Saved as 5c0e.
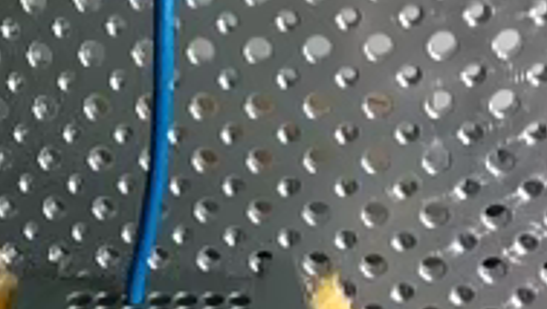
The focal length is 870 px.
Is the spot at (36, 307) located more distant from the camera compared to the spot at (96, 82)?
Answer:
no
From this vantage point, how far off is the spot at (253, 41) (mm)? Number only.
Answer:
306
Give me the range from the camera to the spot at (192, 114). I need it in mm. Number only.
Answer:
315
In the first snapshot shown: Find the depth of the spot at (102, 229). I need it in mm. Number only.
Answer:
330
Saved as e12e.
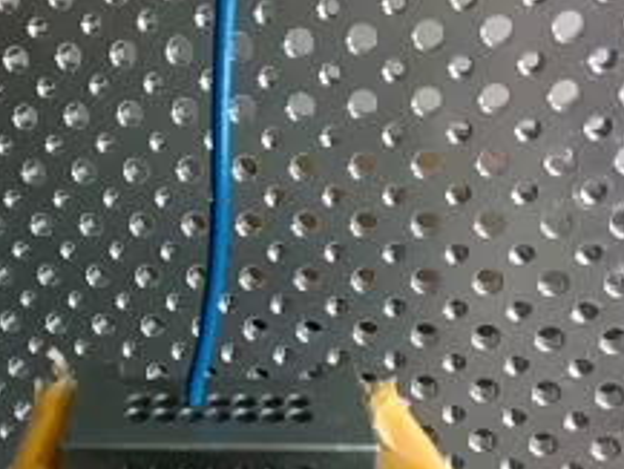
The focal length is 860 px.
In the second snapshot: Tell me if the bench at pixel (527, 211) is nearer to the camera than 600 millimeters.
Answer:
yes
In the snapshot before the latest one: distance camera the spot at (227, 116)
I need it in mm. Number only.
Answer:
313
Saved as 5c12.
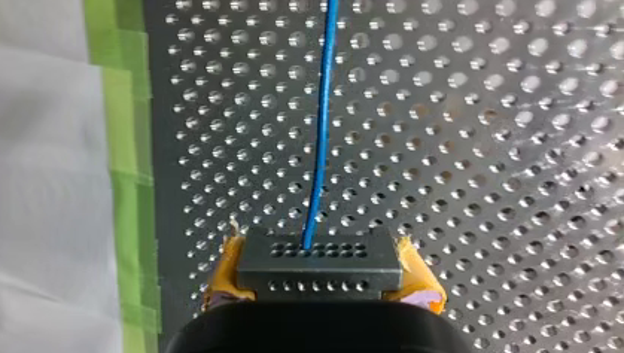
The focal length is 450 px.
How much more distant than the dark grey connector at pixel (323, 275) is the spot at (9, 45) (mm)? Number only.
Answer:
254
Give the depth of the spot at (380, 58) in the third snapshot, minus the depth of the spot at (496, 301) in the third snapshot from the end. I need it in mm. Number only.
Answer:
-47
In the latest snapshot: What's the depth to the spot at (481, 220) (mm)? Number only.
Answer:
289
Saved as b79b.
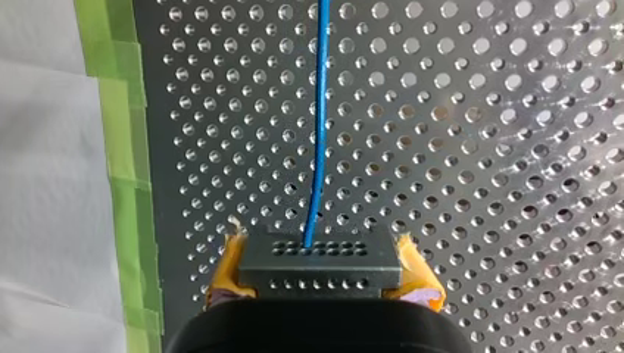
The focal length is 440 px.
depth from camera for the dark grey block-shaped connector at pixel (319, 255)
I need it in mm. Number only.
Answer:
114
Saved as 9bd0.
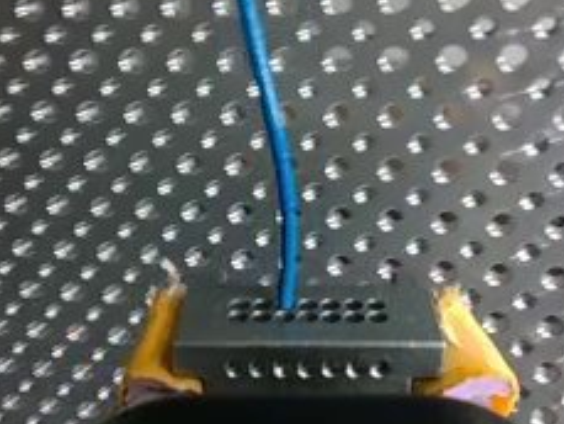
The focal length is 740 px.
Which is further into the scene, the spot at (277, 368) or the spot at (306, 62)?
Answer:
spot at (306, 62)
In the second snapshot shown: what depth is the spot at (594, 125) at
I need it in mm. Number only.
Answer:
283
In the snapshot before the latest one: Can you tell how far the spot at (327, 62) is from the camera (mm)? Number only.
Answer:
287
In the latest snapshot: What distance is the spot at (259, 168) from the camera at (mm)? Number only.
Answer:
287
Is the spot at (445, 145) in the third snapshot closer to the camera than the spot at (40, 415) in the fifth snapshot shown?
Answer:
yes
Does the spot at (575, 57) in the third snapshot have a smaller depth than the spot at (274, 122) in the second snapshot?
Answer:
yes
